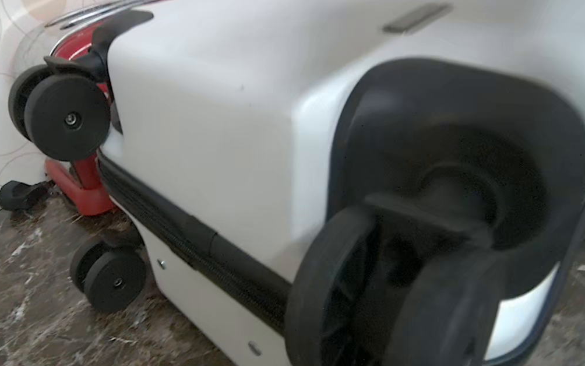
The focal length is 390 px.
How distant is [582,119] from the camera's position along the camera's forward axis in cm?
13.9

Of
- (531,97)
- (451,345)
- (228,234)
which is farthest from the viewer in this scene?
(228,234)

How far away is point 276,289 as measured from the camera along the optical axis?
0.194m

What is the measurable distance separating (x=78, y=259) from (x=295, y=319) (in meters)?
0.284

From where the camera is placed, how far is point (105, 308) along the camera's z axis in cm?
32.8

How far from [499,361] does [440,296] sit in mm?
82

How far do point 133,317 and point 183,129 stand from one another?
8.54 inches

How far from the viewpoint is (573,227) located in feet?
0.483

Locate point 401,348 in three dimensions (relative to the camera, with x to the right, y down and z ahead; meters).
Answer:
(0.026, 0.039, 0.104)

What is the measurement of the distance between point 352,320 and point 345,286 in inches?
0.49

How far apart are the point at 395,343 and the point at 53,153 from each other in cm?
24.5

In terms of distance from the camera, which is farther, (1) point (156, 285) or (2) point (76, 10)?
(2) point (76, 10)

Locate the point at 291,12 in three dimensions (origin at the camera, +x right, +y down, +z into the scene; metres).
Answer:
(-0.003, -0.094, 0.233)

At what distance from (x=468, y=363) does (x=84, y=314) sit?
33.5 centimetres

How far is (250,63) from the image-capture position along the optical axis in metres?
0.176

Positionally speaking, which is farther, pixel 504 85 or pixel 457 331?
pixel 504 85

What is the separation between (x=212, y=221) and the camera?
21.8 cm

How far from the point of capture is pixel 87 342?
0.318 m

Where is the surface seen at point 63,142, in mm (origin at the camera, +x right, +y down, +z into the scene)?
(-159, -26, 250)

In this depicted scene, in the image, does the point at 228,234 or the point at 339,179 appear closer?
the point at 339,179

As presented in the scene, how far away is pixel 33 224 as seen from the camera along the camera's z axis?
1.429ft

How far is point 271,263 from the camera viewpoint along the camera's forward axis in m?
0.197

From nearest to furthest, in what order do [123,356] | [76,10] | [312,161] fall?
1. [312,161]
2. [123,356]
3. [76,10]
